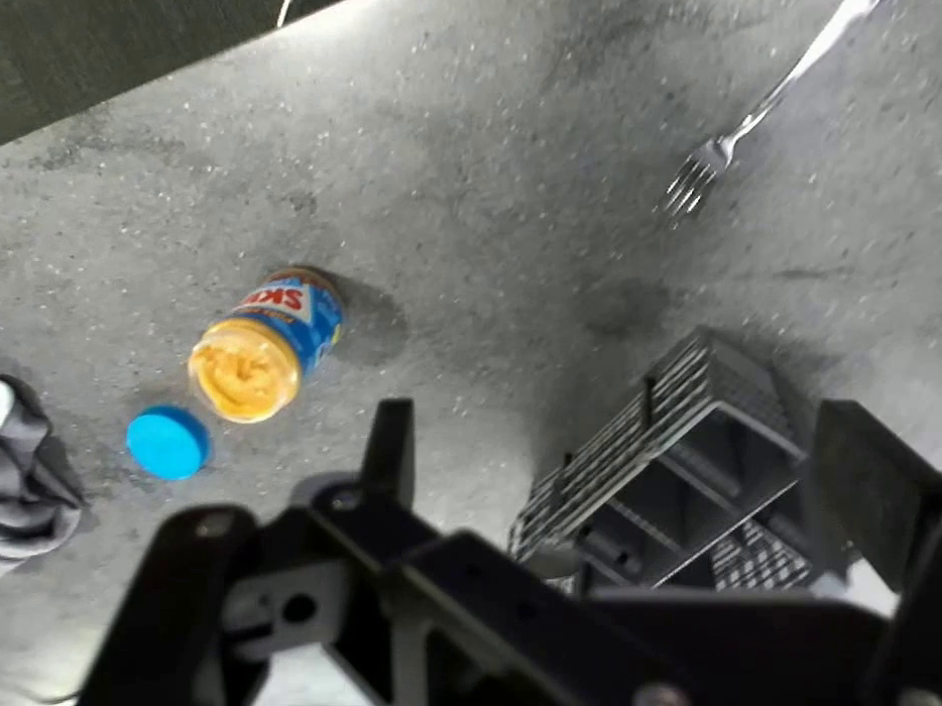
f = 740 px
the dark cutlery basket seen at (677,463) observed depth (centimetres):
51
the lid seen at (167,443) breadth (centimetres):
7
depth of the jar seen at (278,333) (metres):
0.50
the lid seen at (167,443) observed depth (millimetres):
666
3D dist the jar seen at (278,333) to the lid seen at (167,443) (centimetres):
24
